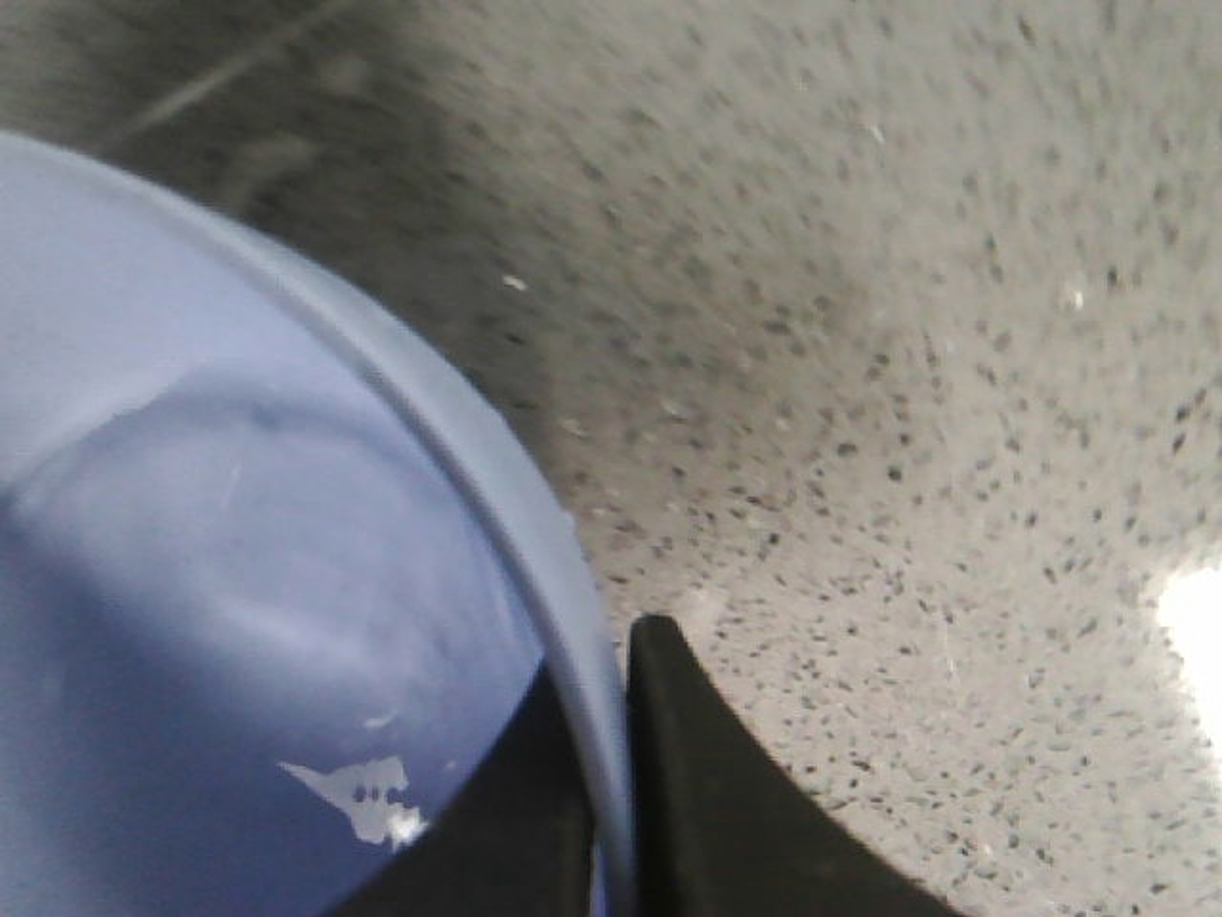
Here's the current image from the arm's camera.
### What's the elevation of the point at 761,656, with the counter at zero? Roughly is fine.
0 inches

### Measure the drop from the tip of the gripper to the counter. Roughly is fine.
2 inches

